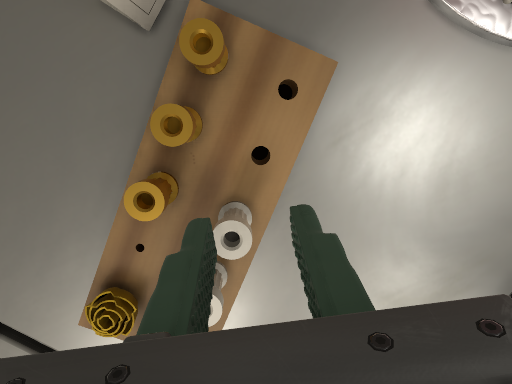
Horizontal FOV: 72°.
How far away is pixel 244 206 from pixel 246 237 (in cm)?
4.6

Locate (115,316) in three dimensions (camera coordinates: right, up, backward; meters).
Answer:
(-0.098, -0.087, -0.244)

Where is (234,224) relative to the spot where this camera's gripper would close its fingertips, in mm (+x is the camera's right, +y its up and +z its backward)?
(-11, -1, -39)

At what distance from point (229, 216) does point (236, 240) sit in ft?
0.054

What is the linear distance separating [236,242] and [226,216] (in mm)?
17

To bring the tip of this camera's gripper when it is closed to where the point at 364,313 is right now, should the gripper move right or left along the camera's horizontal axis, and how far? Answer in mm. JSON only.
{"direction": "right", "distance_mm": 24}

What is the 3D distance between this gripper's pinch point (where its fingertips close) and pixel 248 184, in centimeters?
8.9

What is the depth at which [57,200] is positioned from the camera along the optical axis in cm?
28.8

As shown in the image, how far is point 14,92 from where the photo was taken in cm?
27.0

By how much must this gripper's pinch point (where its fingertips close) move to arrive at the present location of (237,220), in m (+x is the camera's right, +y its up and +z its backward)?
(-0.009, 0.001, -0.041)

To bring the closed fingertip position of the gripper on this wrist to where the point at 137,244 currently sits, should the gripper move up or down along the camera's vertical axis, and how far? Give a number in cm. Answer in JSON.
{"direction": "down", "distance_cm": 2.1}

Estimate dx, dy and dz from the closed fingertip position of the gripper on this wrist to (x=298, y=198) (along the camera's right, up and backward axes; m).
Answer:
(0.037, 0.012, -0.127)

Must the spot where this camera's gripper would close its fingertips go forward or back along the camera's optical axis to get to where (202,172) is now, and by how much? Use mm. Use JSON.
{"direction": "forward", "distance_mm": 83}

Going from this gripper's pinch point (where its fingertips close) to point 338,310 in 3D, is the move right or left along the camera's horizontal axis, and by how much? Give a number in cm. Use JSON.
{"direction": "right", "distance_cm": 2.3}

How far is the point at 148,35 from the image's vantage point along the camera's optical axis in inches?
10.37

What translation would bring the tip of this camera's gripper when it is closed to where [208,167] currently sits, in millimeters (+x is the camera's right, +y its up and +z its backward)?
(-32, 35, -83)

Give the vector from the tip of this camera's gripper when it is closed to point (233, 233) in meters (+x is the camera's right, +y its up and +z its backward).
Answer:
(-0.012, -0.008, -0.052)

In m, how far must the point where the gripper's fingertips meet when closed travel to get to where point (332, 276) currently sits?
0.063

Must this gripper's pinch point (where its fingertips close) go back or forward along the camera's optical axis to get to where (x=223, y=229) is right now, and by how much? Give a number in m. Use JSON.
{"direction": "forward", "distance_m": 0.040}

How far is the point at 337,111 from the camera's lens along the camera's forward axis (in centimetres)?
27.6
